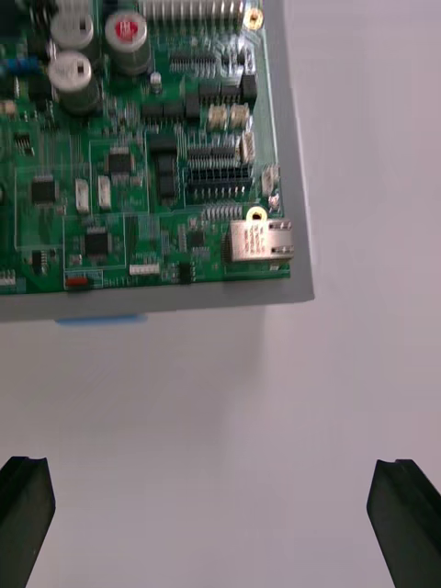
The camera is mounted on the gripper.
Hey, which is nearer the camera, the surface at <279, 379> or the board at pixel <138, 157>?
board at pixel <138, 157>
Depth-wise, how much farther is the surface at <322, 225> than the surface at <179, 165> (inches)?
5.5
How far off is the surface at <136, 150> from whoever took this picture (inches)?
6.4
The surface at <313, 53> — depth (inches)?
12.9
